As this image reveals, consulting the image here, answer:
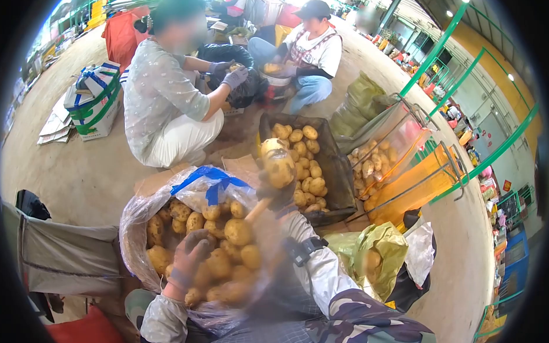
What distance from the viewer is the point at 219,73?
81.8cm

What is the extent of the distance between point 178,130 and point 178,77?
24.5 cm

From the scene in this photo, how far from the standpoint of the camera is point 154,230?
1.659 feet

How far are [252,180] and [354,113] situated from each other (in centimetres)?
90.8

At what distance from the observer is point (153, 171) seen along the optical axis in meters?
0.873

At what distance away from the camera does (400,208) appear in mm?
1011

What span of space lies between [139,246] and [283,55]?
4.807 ft

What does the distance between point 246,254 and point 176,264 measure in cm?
26.5

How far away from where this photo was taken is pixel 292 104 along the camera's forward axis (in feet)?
4.214

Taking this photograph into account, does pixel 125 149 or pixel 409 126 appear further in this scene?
pixel 409 126

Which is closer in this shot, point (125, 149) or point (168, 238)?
point (168, 238)

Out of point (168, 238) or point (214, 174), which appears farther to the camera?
point (168, 238)

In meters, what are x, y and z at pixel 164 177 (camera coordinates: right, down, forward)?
(-0.460, 0.024, 0.656)

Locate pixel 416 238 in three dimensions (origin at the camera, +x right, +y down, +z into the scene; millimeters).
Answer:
(806, 379, 733)

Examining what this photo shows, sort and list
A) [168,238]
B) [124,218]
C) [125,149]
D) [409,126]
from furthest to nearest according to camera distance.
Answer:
[409,126] > [125,149] > [168,238] > [124,218]

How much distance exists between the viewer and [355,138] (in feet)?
3.474

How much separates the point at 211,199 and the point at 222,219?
149 mm

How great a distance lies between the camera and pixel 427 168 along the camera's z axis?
1190 millimetres

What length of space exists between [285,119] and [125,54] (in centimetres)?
172.0

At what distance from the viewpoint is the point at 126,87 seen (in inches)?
18.48

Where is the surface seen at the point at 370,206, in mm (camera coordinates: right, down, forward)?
(644, 231, 1069)

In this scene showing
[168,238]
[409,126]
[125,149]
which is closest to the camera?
[168,238]

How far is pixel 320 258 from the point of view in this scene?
34.4 cm
